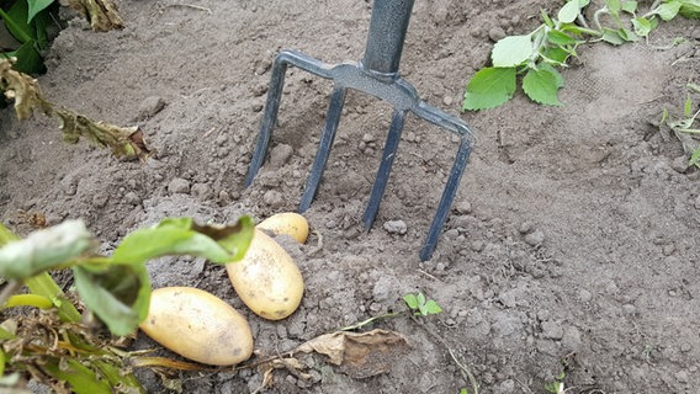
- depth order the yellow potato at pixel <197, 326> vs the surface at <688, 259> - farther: surface at <688, 259>
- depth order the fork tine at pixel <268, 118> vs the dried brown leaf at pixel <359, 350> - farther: fork tine
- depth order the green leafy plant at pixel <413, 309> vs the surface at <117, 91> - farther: surface at <117, 91>
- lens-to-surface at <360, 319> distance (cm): 94.8
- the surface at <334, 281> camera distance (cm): 96.9
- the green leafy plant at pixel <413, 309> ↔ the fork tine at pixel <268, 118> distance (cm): 27.5
